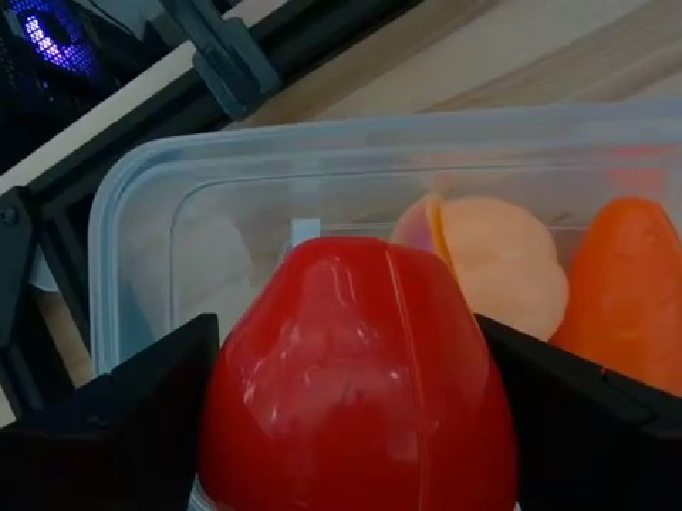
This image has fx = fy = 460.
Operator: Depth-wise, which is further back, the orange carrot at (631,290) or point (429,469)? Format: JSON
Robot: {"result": "orange carrot at (631,290)"}
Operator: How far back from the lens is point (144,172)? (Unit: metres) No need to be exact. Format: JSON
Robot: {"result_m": 0.11}
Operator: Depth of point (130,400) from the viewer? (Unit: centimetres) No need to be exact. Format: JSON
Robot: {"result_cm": 6}
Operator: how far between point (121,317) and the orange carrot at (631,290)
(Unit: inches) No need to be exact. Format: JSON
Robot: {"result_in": 6}
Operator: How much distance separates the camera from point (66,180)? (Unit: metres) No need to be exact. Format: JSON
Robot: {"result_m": 0.19}
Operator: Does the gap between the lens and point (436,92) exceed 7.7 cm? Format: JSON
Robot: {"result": true}
